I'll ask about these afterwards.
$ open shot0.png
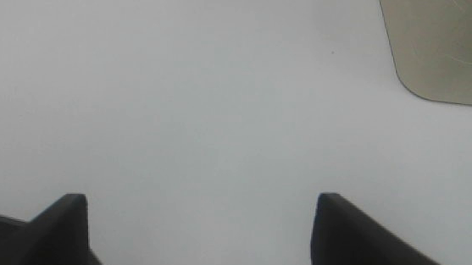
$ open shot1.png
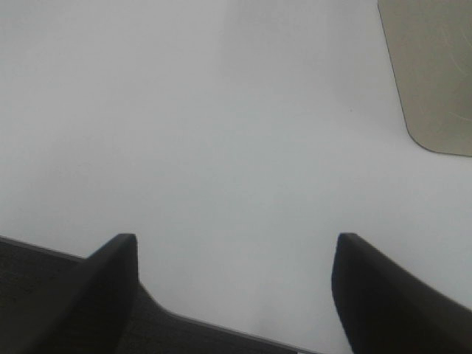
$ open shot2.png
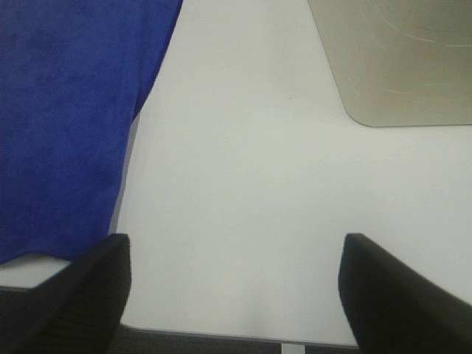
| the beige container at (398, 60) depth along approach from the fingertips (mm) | 261 |
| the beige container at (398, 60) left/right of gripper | right |
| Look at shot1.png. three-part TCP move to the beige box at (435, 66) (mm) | right: 214, up: 28, forward: 294 |
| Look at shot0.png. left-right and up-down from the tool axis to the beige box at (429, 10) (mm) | right: 214, up: 21 |
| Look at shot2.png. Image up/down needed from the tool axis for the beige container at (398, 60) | up |
